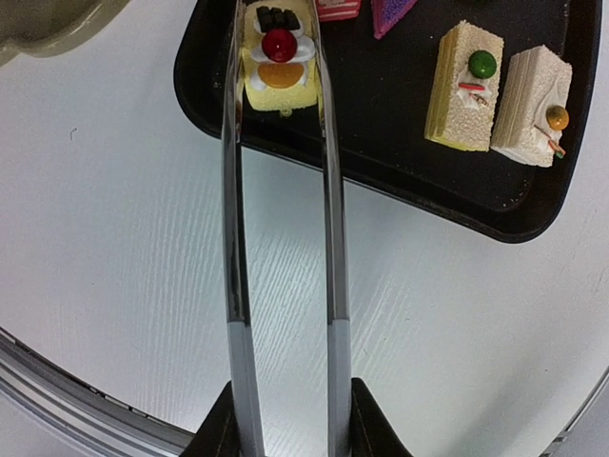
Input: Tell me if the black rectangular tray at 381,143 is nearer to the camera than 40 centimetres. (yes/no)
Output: Yes.
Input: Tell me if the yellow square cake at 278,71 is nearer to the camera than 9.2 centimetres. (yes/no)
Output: No.
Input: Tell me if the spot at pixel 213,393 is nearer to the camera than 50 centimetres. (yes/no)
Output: Yes.
